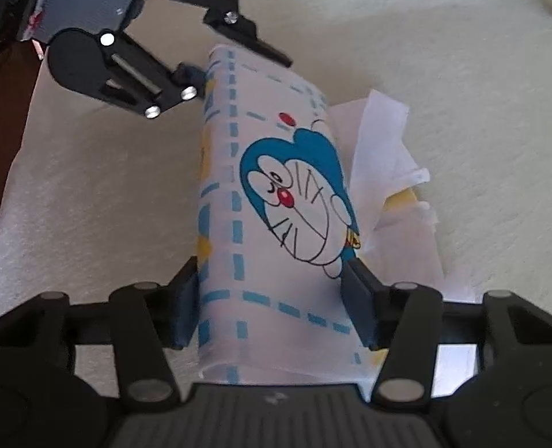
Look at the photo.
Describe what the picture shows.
A folded white item with blue dashed lines and a blue cartoon cat stands over a pale surface between black gripper jaws, with another black gripper at the upper left.
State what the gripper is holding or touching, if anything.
The gripper's black jaws are around the lower part of a folded white item with a blue cartoon cat printed on it.
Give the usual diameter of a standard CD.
A standard CD is 12 centimetres across.
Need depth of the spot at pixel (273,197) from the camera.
14.7 centimetres
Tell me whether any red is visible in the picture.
Yes, there is some red.
